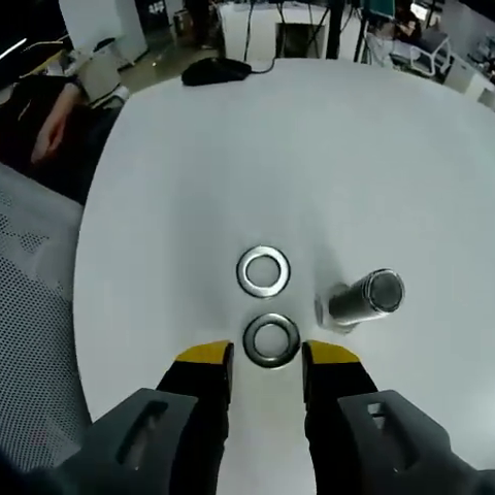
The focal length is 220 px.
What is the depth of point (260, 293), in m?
0.142
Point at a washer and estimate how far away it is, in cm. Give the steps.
Pixel: (259, 252)
Edges: (236, 271), (289, 271)
Apparent size = 289 - 236 = 53 px
Real size ≈ 3.6 cm
Distance from the camera = focal length · real size / apparent size = 220 · 3.6 / 53 = 14.9 cm
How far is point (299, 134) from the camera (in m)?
0.199
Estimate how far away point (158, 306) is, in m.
0.142
